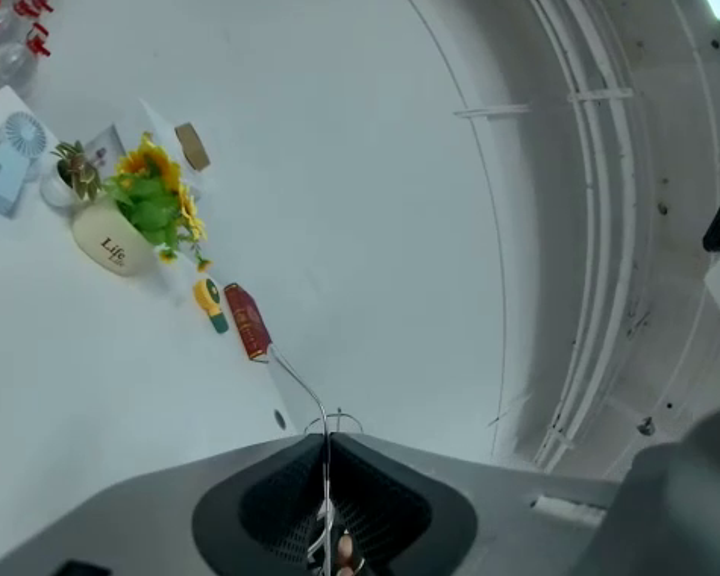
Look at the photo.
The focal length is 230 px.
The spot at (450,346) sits 1432 millimeters from the camera.
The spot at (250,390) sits 527 millimeters from the camera.
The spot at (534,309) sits 1773 millimeters from the camera.
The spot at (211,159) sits 740 millimeters from the camera.
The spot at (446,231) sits 1210 millimeters from the camera.
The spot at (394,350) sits 1264 millimeters from the camera.
